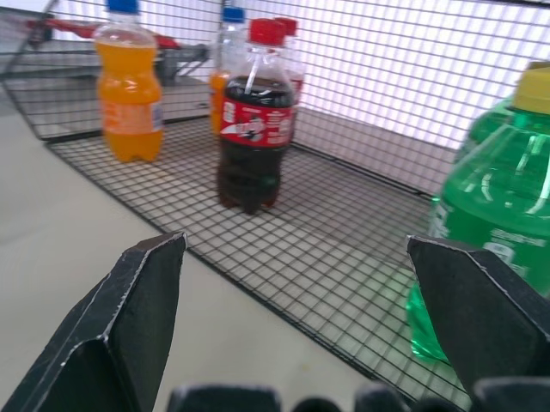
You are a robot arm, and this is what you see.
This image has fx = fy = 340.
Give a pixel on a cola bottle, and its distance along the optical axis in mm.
254,130, 279 mm
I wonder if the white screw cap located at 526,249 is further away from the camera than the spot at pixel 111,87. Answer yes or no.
white screw cap not visible
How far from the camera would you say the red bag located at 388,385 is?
not visible
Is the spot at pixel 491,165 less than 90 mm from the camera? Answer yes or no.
no
